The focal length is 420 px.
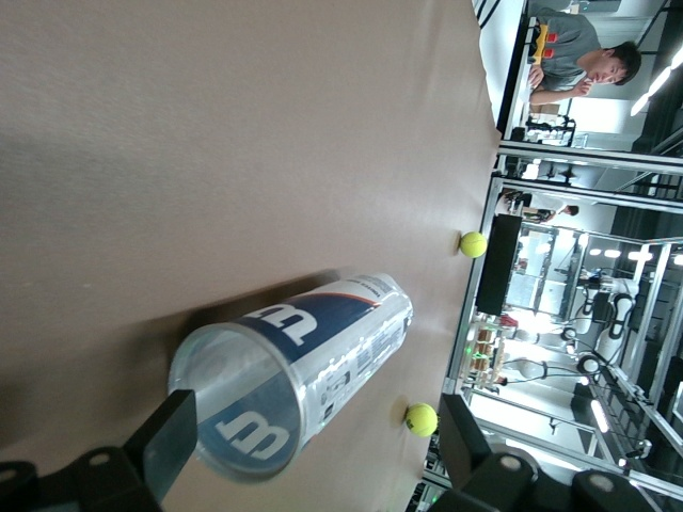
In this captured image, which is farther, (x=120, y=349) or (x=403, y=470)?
(x=403, y=470)

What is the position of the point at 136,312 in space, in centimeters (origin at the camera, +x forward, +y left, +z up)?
(17.5, 8.9, -2.2)

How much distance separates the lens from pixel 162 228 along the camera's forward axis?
179 millimetres

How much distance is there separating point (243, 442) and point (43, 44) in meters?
0.179

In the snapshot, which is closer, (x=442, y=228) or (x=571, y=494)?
(x=571, y=494)

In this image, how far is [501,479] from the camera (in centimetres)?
10.0

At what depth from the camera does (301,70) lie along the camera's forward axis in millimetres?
250

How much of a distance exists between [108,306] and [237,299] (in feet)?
0.278

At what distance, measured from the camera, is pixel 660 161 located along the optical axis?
3.971 feet

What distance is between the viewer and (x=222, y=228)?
0.216 metres

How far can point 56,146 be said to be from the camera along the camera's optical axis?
0.132 m

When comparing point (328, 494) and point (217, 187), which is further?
point (328, 494)

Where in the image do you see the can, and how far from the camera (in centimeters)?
(294, 368), 19.0 centimeters

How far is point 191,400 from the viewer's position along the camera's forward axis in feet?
0.482

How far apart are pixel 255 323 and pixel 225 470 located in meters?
0.071

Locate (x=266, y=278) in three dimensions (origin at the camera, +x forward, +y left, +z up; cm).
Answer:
(26.4, 5.0, -1.2)

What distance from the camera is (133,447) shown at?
0.116m

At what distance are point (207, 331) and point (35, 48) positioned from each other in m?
0.126
